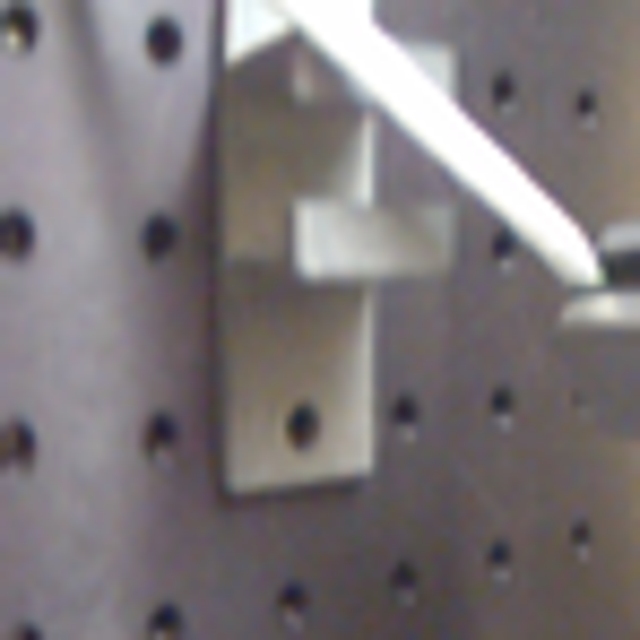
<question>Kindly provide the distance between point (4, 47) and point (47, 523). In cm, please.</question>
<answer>5.6 cm</answer>
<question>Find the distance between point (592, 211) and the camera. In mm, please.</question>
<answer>197 mm</answer>
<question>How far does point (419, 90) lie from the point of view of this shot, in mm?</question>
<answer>124 mm</answer>
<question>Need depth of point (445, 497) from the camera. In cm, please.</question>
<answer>17.8 cm</answer>
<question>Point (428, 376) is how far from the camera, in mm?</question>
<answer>175 mm</answer>
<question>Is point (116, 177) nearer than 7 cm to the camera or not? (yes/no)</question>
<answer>no</answer>
